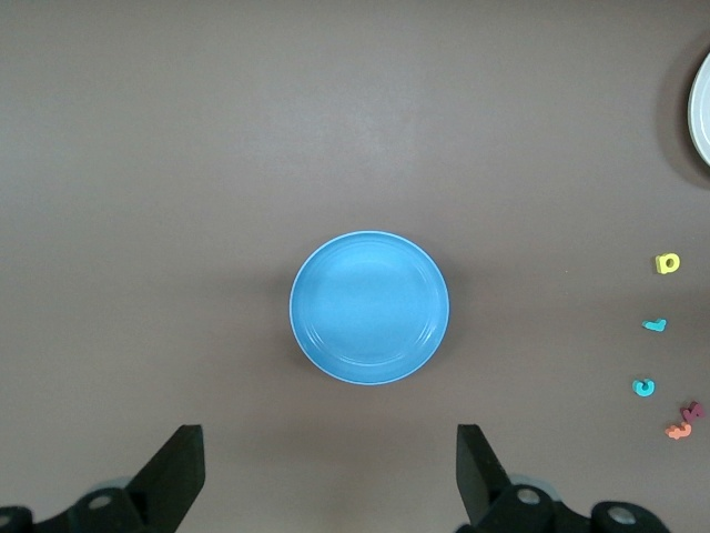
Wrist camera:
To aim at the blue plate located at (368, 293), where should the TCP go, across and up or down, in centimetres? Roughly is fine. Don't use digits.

two centimetres to the right, then zero centimetres up

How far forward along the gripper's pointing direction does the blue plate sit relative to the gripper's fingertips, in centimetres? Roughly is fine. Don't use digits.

thirty-nine centimetres

